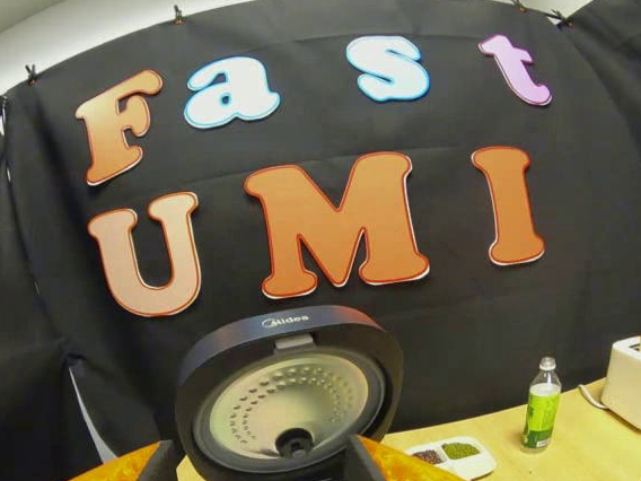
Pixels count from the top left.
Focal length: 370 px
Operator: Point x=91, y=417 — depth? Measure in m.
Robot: 0.818
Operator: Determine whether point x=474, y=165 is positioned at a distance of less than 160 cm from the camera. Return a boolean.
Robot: true
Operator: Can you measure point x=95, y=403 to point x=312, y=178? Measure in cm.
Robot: 95.6
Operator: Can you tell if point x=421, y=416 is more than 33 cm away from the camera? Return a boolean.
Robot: true
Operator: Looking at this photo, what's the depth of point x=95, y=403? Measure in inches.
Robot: 32.4
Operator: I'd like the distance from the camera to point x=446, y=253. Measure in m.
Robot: 0.744
